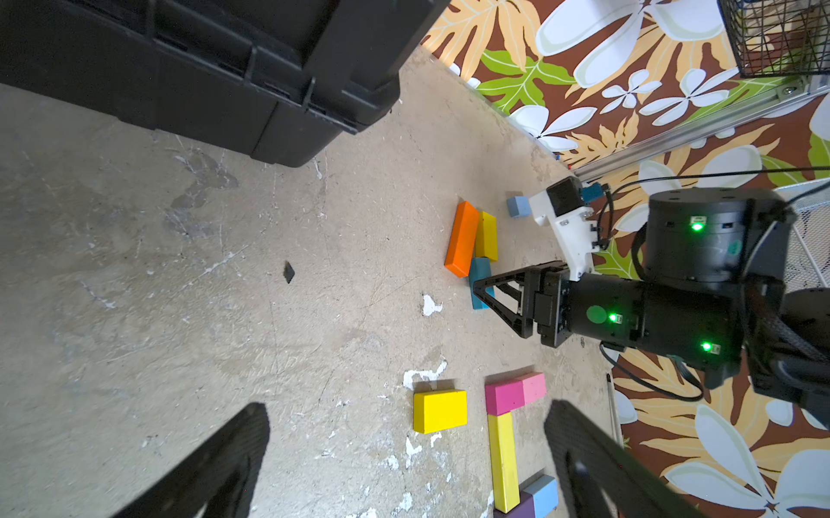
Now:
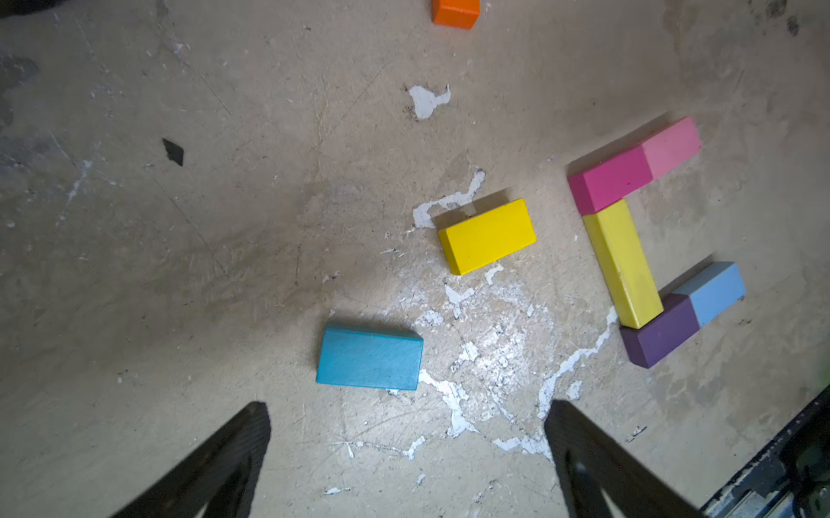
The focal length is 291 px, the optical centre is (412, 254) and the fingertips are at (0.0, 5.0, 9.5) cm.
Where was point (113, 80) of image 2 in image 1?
[276, 214]
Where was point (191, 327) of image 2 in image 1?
[231, 410]
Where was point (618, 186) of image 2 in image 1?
[509, 402]
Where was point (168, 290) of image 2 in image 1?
[231, 371]
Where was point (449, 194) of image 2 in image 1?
[426, 369]
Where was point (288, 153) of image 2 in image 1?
[351, 304]
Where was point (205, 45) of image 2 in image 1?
[334, 220]
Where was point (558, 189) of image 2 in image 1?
[479, 390]
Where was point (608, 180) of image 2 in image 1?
[505, 396]
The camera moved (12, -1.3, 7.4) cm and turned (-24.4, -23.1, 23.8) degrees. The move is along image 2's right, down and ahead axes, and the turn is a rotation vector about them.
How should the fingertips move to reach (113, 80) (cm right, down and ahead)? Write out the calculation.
Match in image 1: (276, 214)
Lens distortion: small
With the camera's turn undone = (276, 214) rotated by (24.4, 23.1, -23.8) degrees = (362, 125)
Disparity in x = 362 - 113 = 249 px
Pixels from centre = 362 - 412 = -50 px
Depth = (focal length * move right - pixels from centre * move ahead) / disparity = (291 * 12 - (-50) * 7.4) / 249 = (3492 - (-370)) / 249 = 3862 / 249 = 15.5 cm
Right of the camera: about -16.0 cm
Down from the camera: about -8.7 cm
From the fingertips = (right, down, depth) - fingertips = (-16.0, -8.7, 15.5) - (0.0, 5.0, 9.5) = (-16.0, -13.7, 6.0) cm
Between the fingers? no
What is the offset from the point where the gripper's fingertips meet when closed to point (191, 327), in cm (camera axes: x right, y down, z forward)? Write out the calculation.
Match in image 1: (231, 410)
Lens distortion: small
With the camera's turn undone = (231, 410) rotated by (24.4, 23.1, -23.8) degrees = (414, 290)
Disparity in x = 414 - 191 = 223 px
Pixels from centre = 414 - 412 = 2 px
Depth = (focal length * move right - pixels from centre * move ahead) / disparity = (291 * 12 - 2 * 7.4) / 223 = (3492 - 14.8) / 223 = 3477.2 / 223 = 15.6 cm
Right of the camera: about -11.9 cm
Down from the camera: about 3.7 cm
From the fingertips = (right, down, depth) - fingertips = (-11.9, 3.7, 15.6) - (0.0, 5.0, 9.5) = (-11.9, -1.3, 6.1) cm
Between the fingers? no
